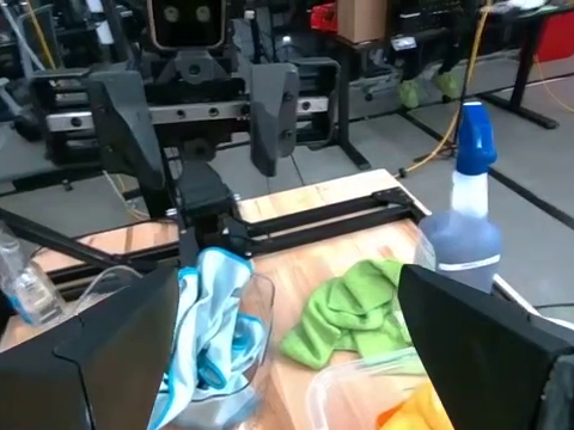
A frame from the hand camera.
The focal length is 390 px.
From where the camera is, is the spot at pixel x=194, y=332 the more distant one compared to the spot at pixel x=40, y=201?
no

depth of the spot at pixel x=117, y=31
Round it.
about 6ft

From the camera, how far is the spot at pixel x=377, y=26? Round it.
about 7ft

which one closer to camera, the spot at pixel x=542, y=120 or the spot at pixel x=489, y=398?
the spot at pixel x=489, y=398

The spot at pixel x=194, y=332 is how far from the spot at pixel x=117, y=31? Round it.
about 7ft

